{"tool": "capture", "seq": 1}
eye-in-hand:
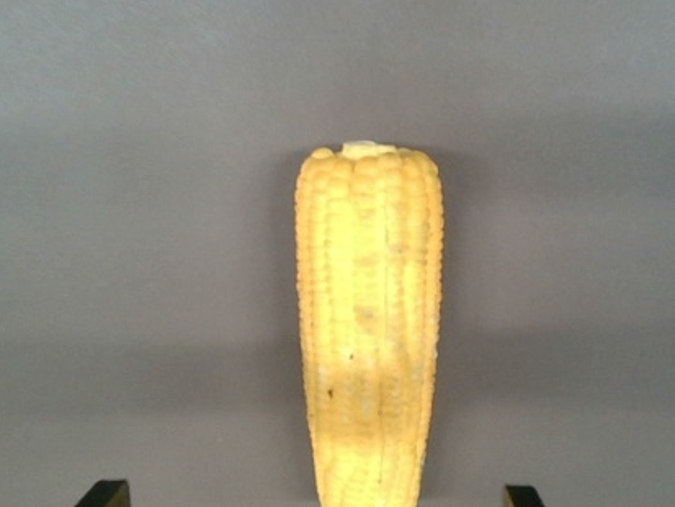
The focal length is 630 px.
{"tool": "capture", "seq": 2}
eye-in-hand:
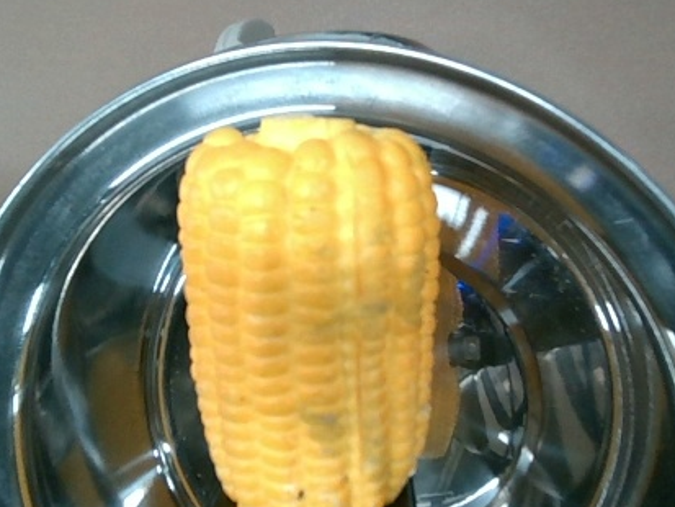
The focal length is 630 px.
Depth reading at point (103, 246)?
Somewhere near 192 mm.
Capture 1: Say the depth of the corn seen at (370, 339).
The depth is 210 mm.
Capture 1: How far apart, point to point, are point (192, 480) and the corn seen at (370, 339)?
roughly 129 mm
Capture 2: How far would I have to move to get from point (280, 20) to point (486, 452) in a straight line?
I'd say 216 mm.
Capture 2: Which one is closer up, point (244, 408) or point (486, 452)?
Looks like point (244, 408).
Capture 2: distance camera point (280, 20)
299 mm, roughly.
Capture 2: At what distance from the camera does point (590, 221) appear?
That's 157 mm.
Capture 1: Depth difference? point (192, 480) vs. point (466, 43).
59 mm behind.
